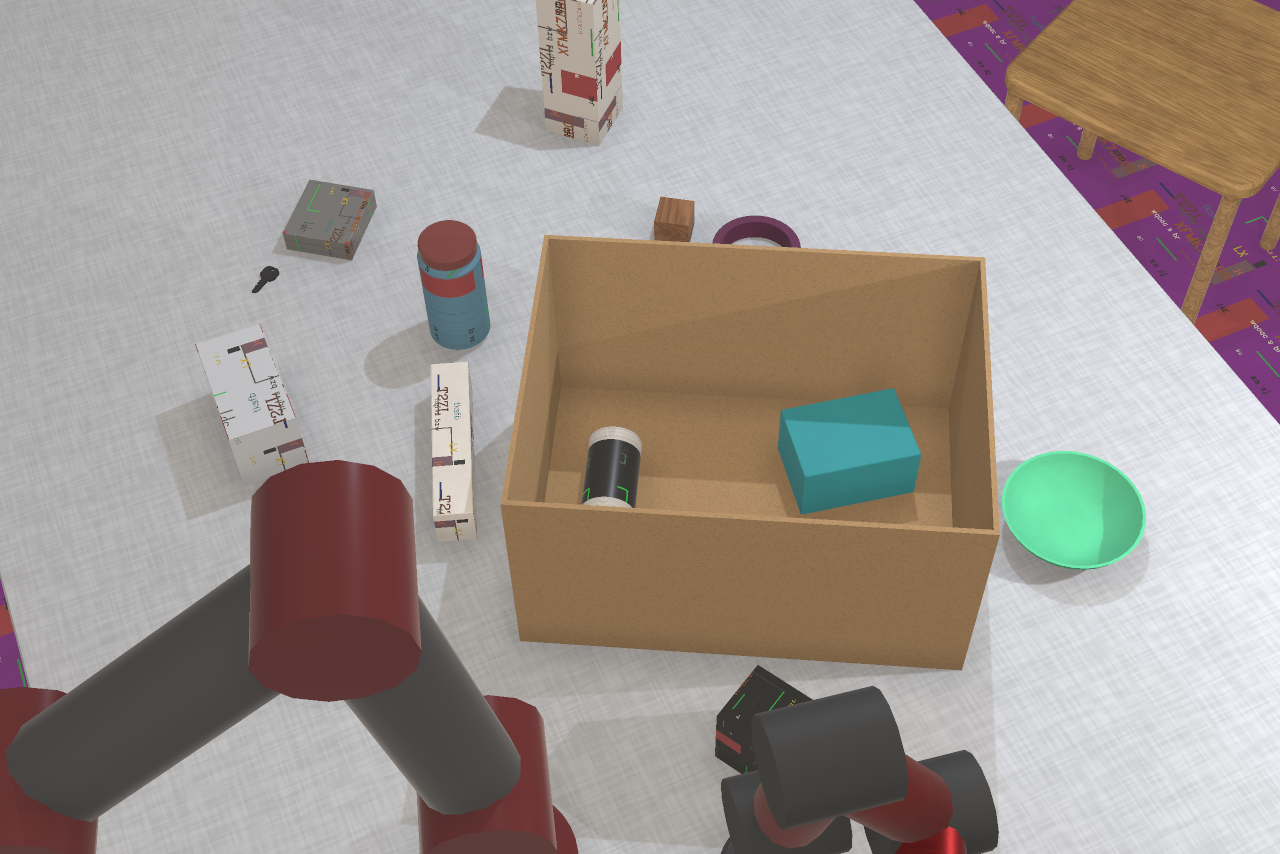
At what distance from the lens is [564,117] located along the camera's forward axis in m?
1.914

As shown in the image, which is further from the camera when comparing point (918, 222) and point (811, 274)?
point (918, 222)

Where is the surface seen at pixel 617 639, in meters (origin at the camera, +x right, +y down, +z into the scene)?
(-0.020, 0.192, 1.520)

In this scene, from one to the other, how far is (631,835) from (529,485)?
31.7 cm

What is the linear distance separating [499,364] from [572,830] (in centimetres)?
51.7

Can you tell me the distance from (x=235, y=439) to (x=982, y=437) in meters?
0.691

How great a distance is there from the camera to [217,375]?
1.632 m

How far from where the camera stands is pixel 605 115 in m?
1.914

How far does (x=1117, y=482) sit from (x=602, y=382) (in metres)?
0.511

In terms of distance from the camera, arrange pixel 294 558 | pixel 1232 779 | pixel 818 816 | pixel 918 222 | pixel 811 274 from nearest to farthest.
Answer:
pixel 294 558 → pixel 818 816 → pixel 1232 779 → pixel 811 274 → pixel 918 222

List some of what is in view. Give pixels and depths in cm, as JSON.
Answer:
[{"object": "cube", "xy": [674, 220], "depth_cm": 180.2}, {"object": "key", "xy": [266, 277], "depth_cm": 180.8}]

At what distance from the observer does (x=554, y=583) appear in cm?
145.2

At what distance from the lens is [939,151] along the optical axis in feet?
6.277

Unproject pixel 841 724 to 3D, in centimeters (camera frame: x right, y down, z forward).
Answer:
(12.7, 18.7, 105.8)

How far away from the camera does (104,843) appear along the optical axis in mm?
1425

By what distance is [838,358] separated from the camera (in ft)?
5.379

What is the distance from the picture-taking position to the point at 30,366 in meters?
1.742

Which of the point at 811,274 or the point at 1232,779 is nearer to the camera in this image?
the point at 1232,779
